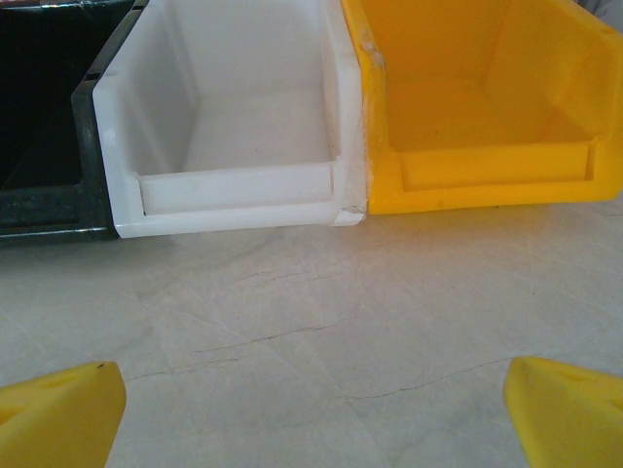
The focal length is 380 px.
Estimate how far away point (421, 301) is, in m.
0.180
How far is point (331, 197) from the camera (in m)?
0.178
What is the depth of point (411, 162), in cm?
17.6
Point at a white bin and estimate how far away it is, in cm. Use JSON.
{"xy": [234, 117], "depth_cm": 29.4}
